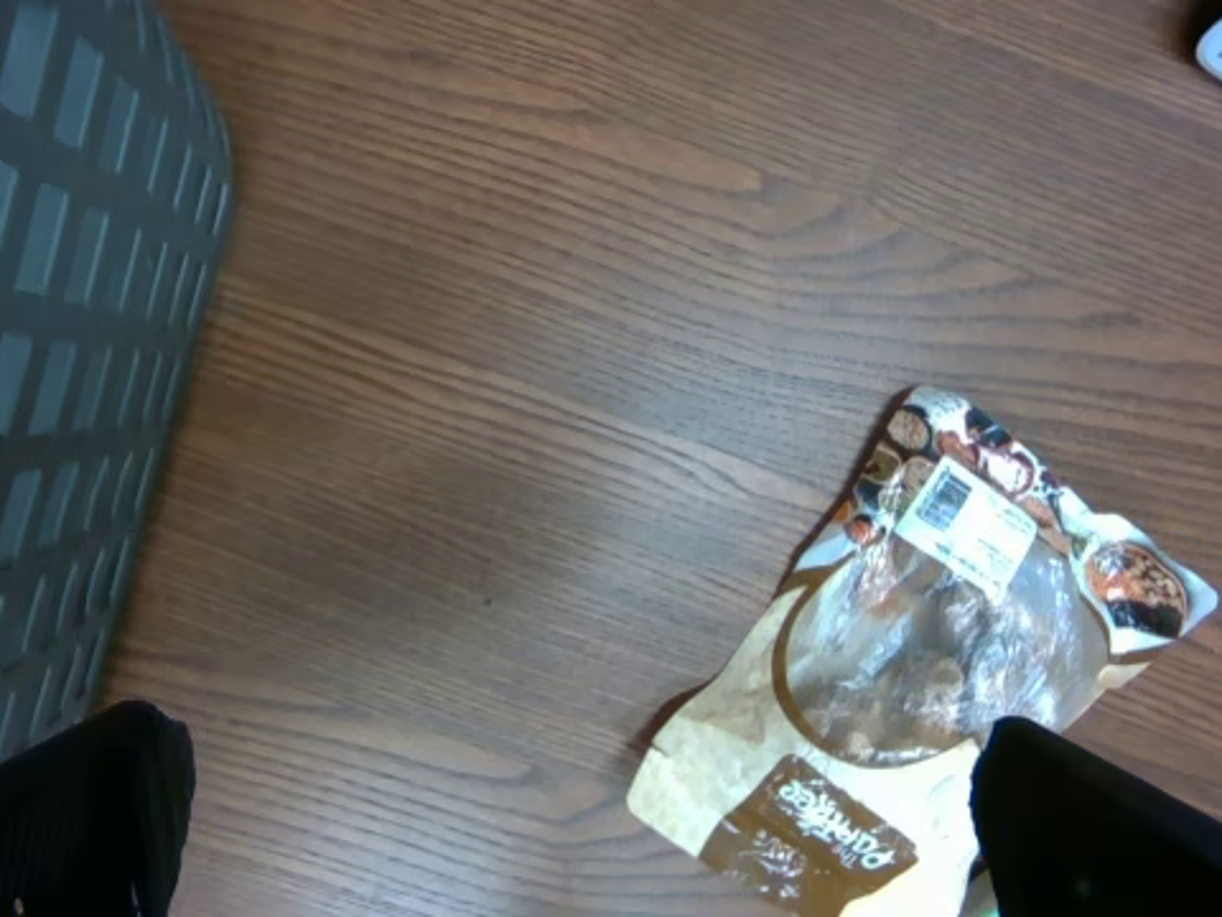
(1) Does the white label measure under 100 mm across?
Solution: yes
(2) How should the white label located at column 966, row 526 be displaced, using the camera's left/right, up/down and forward/back directions, so that it sits where the tan snack pouch located at column 976, row 602 is?
Solution: 3 mm right / 32 mm down / 3 mm back
